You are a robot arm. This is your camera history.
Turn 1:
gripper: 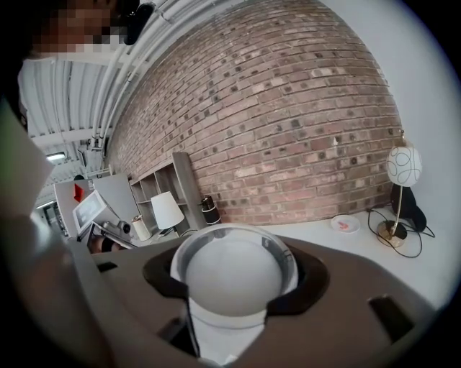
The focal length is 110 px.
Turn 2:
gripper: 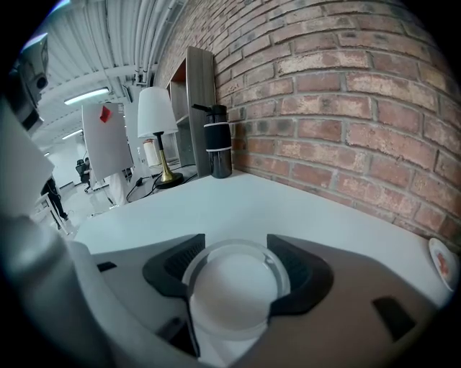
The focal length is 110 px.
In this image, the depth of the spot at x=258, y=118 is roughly 0.32 meters.
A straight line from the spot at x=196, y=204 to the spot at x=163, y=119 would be 0.32 meters long.
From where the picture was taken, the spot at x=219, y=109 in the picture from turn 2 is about 0.31 meters away.
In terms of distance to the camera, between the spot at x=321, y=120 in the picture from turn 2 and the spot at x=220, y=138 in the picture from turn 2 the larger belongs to the spot at x=220, y=138 in the picture from turn 2.
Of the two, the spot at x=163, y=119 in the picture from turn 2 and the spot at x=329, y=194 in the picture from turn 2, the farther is the spot at x=163, y=119 in the picture from turn 2.
